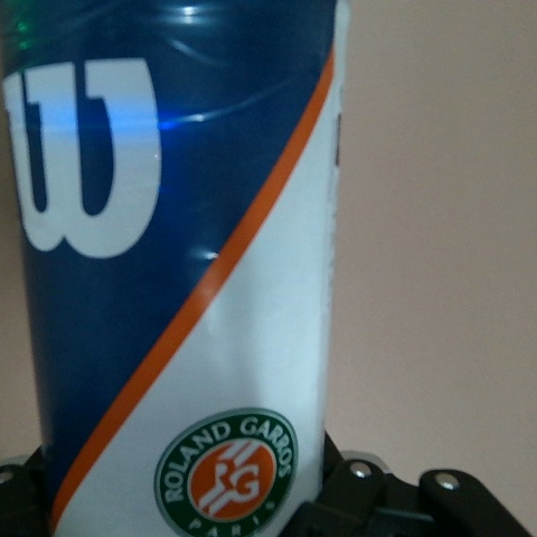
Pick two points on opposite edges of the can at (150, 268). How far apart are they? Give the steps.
Actual size ≈ 6.8 cm
Opposite edges: (25, 268), (331, 268)
Size in pixels = 331 − 25 = 306 px
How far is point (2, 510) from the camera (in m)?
0.09
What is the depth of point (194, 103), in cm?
7.7
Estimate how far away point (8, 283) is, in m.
0.22
